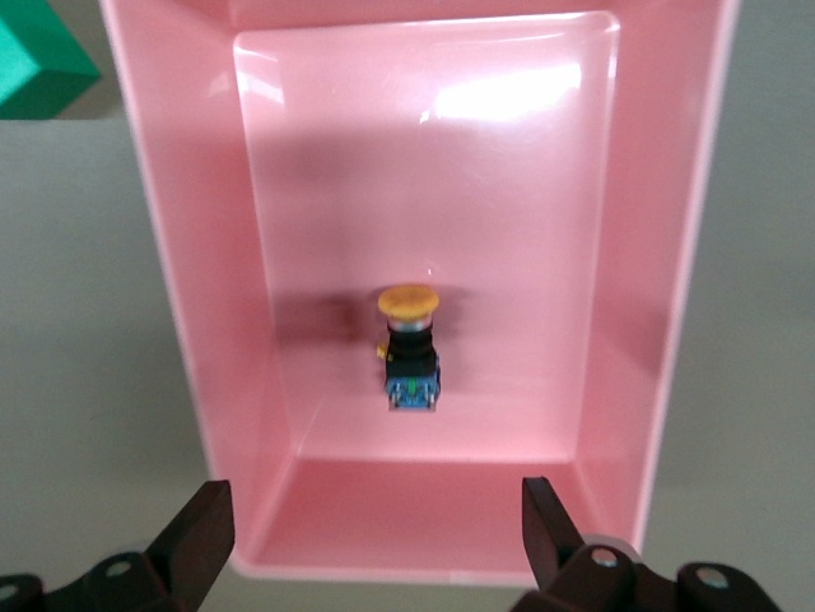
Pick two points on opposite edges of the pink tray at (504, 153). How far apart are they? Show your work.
True size: about 24.3 cm
Edges: (170, 291), (685, 291)
Size in pixels = 685 - 170 = 515 px
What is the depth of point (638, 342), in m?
0.252
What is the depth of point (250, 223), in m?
0.317
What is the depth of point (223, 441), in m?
0.292
